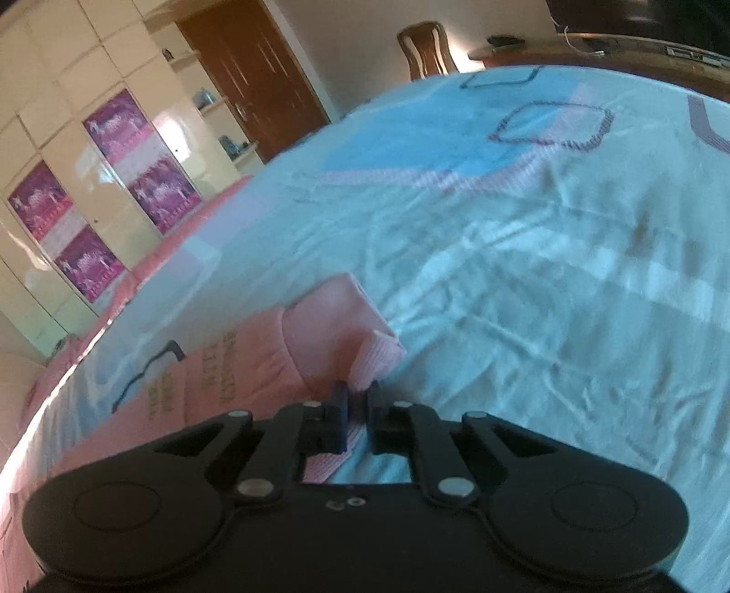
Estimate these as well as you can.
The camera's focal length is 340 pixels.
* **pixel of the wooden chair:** (x=427, y=48)
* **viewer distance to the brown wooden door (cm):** 248
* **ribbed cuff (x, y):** (x=377, y=361)
